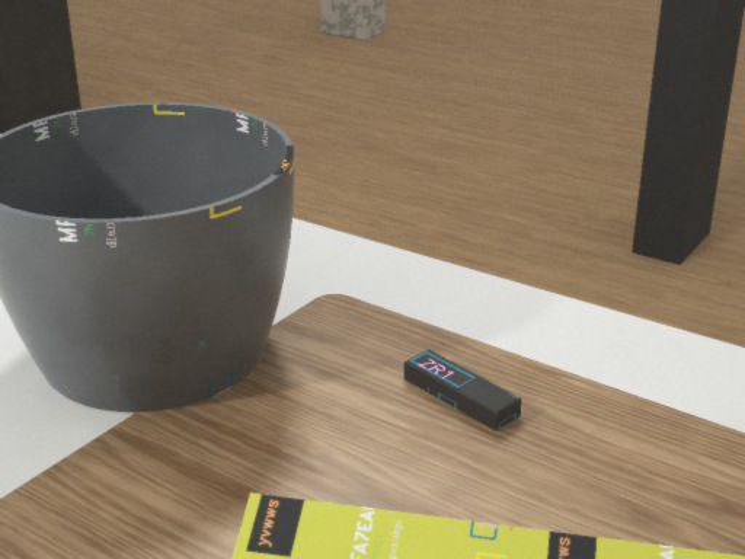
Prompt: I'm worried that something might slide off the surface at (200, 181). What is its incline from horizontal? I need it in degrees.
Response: 83°

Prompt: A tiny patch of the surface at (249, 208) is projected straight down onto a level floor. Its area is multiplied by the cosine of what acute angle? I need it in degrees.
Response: 89°

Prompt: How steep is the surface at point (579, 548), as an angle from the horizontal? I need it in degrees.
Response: 22°

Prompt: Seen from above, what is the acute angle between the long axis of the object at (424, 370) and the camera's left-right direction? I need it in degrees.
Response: 47°

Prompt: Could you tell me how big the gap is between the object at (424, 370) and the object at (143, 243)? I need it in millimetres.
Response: 69 mm

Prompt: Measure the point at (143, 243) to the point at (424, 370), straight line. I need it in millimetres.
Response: 154 mm

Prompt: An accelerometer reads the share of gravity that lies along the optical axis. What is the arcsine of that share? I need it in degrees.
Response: 28°

